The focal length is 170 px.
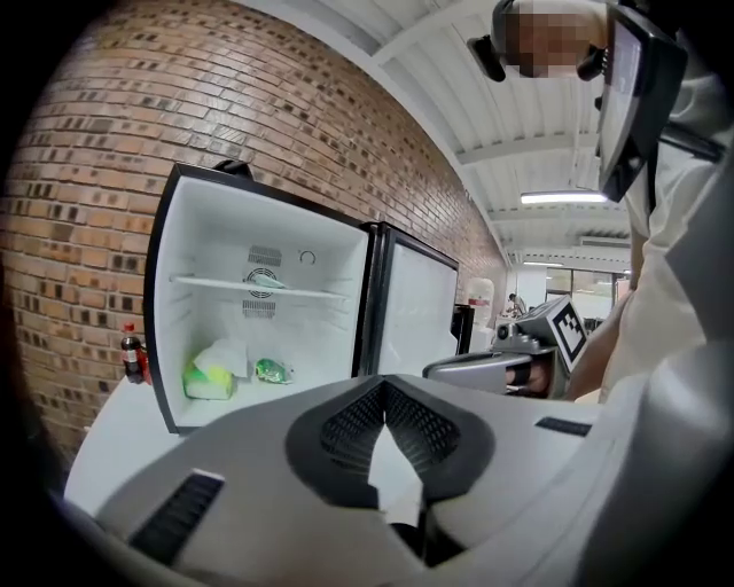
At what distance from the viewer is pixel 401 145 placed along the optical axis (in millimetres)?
944

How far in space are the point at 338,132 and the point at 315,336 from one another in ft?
2.956

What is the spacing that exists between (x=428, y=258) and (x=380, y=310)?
0.225 meters

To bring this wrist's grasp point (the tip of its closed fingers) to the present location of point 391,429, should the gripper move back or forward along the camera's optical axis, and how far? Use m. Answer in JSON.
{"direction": "back", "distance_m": 0.019}

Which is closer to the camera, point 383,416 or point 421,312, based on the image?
point 383,416

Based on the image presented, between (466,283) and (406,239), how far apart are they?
1.809 meters

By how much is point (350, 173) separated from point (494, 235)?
317.9cm

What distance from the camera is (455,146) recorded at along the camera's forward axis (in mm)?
1595

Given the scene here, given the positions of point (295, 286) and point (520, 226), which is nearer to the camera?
point (295, 286)

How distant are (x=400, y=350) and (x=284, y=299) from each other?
1.162ft

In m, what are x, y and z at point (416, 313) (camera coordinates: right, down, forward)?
(0.111, 0.069, 0.470)

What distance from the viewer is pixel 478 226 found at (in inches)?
86.12

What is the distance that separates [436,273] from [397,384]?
47.4 centimetres

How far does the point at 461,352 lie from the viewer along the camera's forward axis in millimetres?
917

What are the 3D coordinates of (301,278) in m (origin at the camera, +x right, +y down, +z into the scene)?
(-0.225, -0.032, 0.488)

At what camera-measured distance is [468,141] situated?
1478 mm

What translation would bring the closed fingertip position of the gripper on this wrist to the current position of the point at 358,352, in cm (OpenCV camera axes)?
(-5.0, 9.2, 26.6)

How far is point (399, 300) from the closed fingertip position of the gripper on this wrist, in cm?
30.9

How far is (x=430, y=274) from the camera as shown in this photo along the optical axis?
0.500 m

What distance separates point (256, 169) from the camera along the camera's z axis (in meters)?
0.459

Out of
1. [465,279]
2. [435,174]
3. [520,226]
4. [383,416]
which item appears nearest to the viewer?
[383,416]

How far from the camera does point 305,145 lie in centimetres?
55.9

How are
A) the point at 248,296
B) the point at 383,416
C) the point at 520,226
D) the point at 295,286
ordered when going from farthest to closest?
the point at 520,226 > the point at 295,286 > the point at 248,296 > the point at 383,416

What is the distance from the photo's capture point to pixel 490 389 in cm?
12.9

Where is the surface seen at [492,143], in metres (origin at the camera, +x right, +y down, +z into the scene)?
(1.323, -1.662, 1.398)

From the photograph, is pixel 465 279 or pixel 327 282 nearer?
pixel 327 282

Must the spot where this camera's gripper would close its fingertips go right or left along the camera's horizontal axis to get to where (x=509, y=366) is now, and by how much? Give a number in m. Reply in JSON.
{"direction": "right", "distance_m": 0.115}
